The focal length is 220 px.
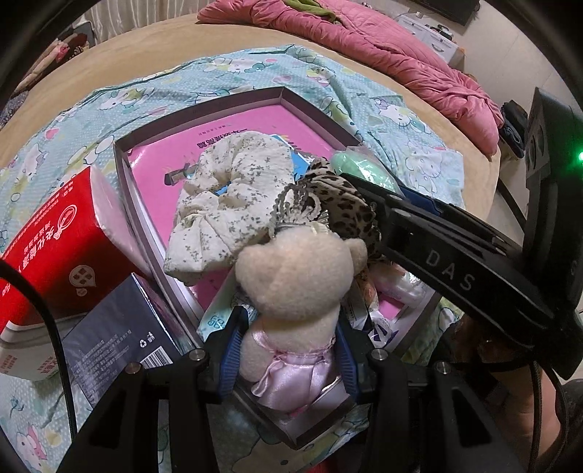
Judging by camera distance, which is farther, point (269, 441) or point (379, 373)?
point (269, 441)

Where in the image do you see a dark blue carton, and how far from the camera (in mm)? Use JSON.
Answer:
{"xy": [117, 338], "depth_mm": 81}

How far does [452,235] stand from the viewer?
69 millimetres

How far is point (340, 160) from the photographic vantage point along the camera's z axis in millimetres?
140

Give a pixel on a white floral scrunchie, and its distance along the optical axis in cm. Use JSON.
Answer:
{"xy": [230, 197], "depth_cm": 10.4}

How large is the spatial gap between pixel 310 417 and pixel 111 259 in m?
0.15

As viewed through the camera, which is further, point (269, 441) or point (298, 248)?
point (269, 441)

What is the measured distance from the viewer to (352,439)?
14.4cm

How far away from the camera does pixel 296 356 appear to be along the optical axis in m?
0.10

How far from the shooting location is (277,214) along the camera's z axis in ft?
0.31

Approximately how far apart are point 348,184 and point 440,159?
310mm

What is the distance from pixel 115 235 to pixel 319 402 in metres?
0.16

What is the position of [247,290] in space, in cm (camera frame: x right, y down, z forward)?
(-1.6, 1.4, 8.5)

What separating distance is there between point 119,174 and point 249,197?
14.3cm

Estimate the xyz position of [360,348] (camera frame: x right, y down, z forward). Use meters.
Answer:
(0.029, 0.038, 0.083)

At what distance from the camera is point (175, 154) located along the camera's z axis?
0.629 feet

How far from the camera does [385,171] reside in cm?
13.9

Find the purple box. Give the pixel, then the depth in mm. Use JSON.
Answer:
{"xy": [204, 106], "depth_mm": 203}

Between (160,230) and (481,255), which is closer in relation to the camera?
(481,255)

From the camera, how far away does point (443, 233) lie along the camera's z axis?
70 mm

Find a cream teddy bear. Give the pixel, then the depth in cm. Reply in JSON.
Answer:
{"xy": [299, 284], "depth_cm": 8.2}

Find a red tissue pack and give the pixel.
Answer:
(55, 247)
